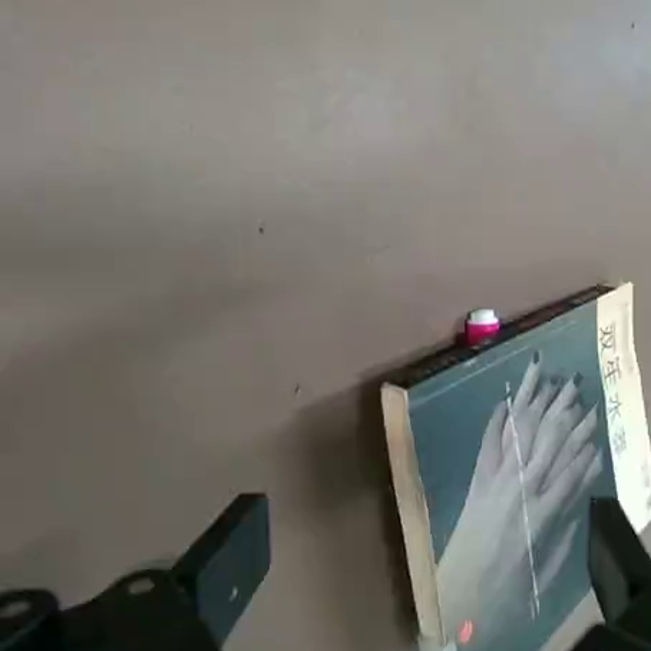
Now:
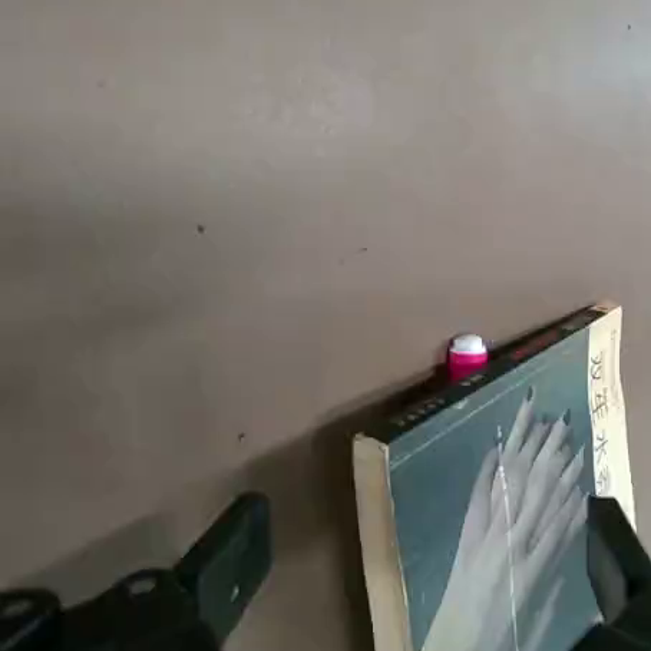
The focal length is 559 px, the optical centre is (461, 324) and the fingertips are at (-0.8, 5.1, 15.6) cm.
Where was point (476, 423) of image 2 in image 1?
[486, 378]
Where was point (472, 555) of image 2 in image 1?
[485, 488]
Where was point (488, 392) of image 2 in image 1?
[496, 352]
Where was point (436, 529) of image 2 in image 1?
[452, 463]
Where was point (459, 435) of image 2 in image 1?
[470, 386]
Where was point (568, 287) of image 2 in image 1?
[579, 267]
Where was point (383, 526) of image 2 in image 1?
[407, 458]
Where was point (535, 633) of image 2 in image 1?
[552, 561]
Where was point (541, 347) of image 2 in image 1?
[548, 318]
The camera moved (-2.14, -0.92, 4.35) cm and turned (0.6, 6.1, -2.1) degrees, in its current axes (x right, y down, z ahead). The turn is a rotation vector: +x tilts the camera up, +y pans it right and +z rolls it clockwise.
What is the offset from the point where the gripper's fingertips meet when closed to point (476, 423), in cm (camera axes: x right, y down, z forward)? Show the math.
Same point in image 1: (486, 378)
Lens distortion: small
Without the rotation = (486, 378) rotated by (-0.6, -6.1, 2.1) degrees = (424, 384)
Shift in x = 424 − 476 = -52 px
Pixels from centre = 424 − 461 = -37 px
Depth = (focal length × move right − pixels from centre × move ahead) / shift = (559 × (-2.14) − (-37) × 4.35) / (-52) = (-1196.26 − (-160.95)) / (-52) = -1035.31 / (-52) = 19.9 cm
Right of the camera = (x − centre x) × depth / focal length = (476 − 461) × 19.9 / 559 = 0.5 cm
Down from the camera = (y − centre y) × depth / focal length = (423 − 324) × 19.9 / 559 = 3.5 cm
Offset = (right, down, depth) − fingertips = (0.5, 3.5, 19.9) − (-0.8, 5.1, 15.6) = (1.3, -1.6, 4.3) cm
Between the fingers? no
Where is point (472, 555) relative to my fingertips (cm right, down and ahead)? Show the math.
Same point in image 1: (485, 488)
Lens distortion: small
Without the rotation = (485, 488) rotated by (-0.6, -6.1, 2.1) degrees = (419, 494)
Shift in y = 494 − 555 = -61 px
Pixels from centre = 494 − 324 = 170 px
Depth = (focal length × move down − pixels from centre × move ahead) / shift = (559 × (-0.92) − 170 × 4.35) / (-61) = (-514.28 − 739.5) / (-61) = -1253.78 / (-61) = 20.6 cm
Right of the camera = (x − centre x) × depth / focal length = (472 − 461) × 20.6 / 559 = 0.4 cm
Down from the camera = (y − centre y) × depth / focal length = (555 − 324) × 20.6 / 559 = 8.5 cm
Offset = (right, down, depth) − fingertips = (0.4, 8.5, 20.6) − (-0.8, 5.1, 15.6) = (1.2, 3.4, 5.0) cm
Between the fingers? no
